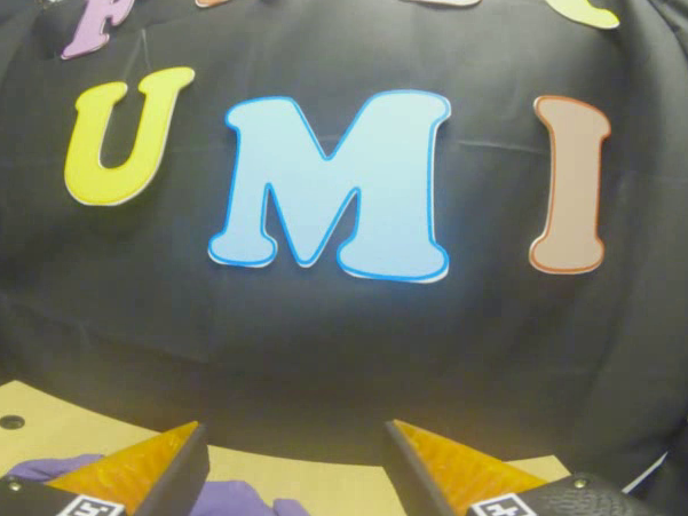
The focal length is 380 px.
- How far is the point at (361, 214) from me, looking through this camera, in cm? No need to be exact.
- 47cm
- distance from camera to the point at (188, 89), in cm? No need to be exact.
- 55cm
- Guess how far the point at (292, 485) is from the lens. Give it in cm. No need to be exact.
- 43cm
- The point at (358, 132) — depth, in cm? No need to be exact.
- 48cm
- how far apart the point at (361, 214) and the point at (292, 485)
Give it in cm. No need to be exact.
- 44cm
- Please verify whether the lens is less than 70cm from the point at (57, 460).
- yes
